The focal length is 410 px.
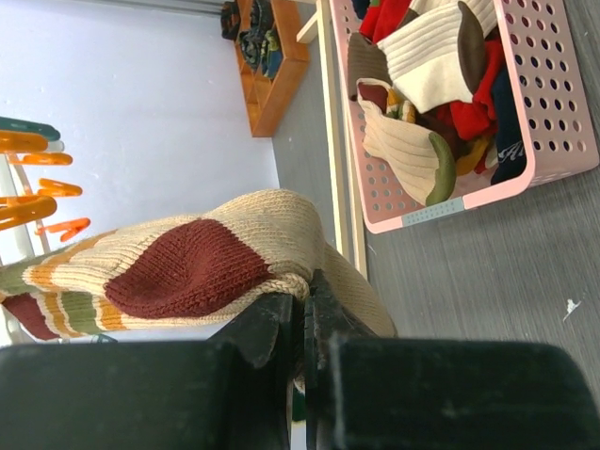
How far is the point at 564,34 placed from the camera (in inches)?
11.49

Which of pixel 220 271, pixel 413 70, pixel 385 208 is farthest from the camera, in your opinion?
pixel 385 208

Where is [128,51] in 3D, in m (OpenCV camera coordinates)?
(-0.390, -0.395, 0.927)

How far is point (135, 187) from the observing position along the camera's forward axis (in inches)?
33.39

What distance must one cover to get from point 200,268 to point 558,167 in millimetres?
251

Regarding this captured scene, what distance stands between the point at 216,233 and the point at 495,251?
332mm

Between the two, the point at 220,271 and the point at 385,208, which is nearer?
the point at 220,271

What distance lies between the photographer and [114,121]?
0.872 m

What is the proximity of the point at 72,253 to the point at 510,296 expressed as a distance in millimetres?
357

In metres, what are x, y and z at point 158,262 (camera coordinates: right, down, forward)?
(-0.044, 0.012, 0.127)

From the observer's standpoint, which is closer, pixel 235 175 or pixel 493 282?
pixel 493 282

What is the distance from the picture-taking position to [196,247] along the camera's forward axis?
0.124 m

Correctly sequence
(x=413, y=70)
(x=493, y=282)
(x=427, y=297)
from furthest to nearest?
(x=427, y=297) → (x=493, y=282) → (x=413, y=70)

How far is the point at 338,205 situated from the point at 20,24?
81.2 centimetres

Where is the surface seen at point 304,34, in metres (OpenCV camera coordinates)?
(0.008, -0.325, 0.694)

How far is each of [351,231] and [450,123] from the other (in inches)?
10.13

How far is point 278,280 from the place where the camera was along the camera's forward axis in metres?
0.115

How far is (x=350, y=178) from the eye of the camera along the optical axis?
589 mm

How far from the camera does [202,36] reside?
99.9 cm

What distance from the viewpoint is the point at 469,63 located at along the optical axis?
0.954 ft

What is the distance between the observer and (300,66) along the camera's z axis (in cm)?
73.1

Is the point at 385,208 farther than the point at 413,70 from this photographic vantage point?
Yes

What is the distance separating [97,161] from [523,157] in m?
0.796
